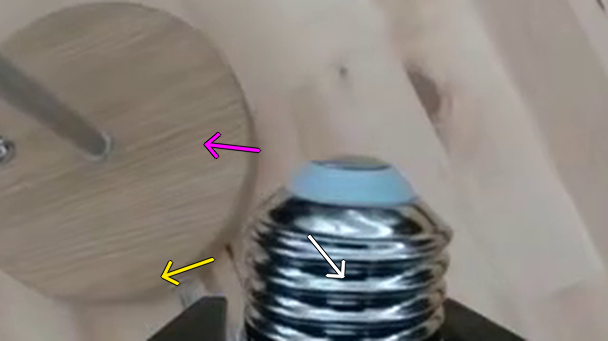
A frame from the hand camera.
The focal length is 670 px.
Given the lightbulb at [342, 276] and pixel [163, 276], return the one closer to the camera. lightbulb at [342, 276]
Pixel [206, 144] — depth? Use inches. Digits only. 11.2
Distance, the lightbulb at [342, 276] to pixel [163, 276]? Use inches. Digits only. 8.2
